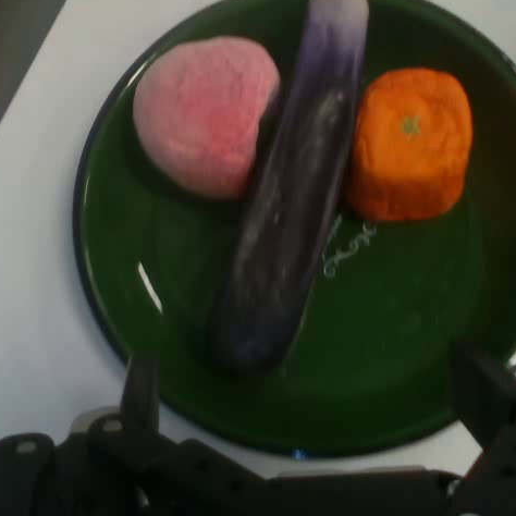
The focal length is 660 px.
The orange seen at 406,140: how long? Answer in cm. 6.8 centimeters
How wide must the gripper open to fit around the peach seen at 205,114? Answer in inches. 2.4 inches
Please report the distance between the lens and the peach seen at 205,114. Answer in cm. 28.9 centimeters
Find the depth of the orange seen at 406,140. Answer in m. 0.283 meters
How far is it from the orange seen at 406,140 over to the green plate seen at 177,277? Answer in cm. 12.4 centimeters
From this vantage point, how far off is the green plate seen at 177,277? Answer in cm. 33.1 centimeters
